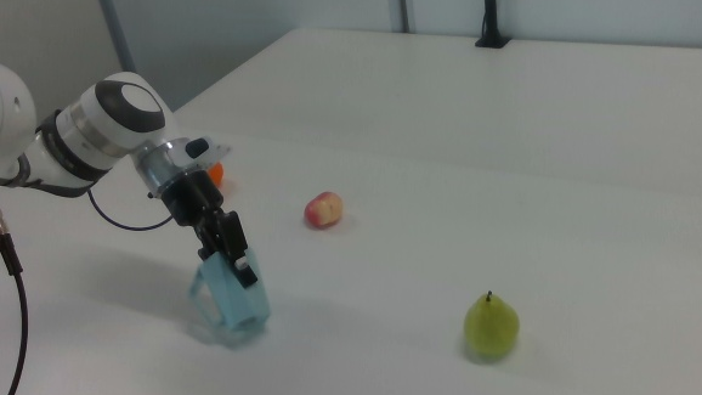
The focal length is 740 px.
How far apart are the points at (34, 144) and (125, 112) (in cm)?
12.8
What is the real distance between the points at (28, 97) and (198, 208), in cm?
30.9
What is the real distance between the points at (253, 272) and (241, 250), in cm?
3.6
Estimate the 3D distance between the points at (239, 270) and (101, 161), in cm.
23.7
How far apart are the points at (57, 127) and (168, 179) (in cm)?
15.7
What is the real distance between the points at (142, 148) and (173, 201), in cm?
8.5
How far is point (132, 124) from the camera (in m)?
0.970
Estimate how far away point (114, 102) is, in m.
0.957
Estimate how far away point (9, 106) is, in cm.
74.4
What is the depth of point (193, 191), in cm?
103.4
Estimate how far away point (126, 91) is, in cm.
98.2
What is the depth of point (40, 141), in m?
0.972
